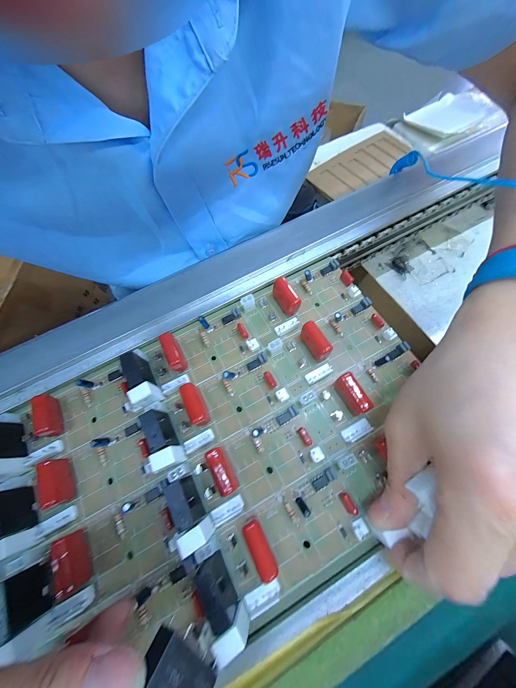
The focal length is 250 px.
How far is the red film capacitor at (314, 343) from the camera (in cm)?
18.5
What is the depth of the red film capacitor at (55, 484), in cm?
15.6
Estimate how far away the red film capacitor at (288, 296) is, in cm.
19.8
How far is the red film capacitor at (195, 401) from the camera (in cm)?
17.1
